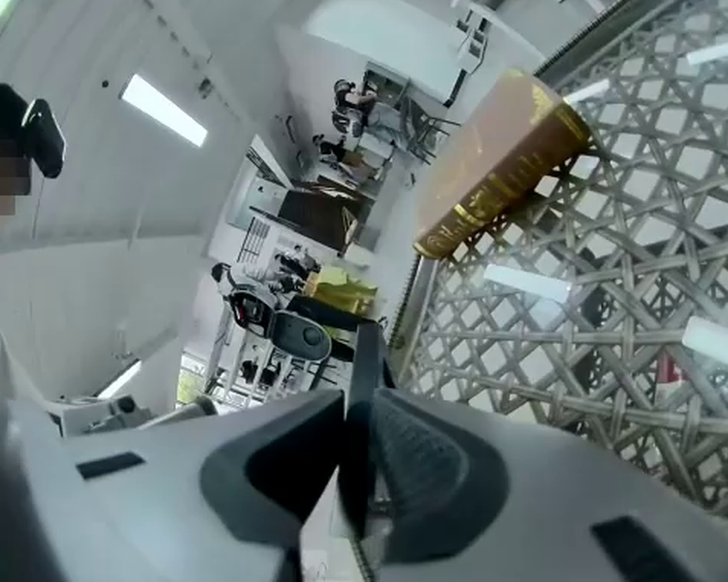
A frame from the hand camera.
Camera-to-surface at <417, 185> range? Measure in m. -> 2.73 m
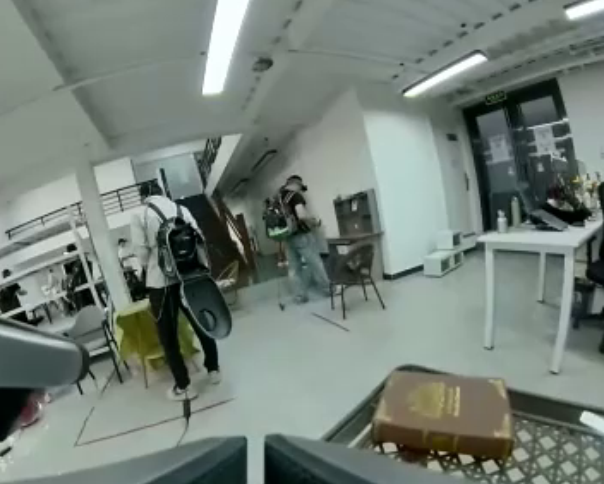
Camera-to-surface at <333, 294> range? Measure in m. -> 3.34 m
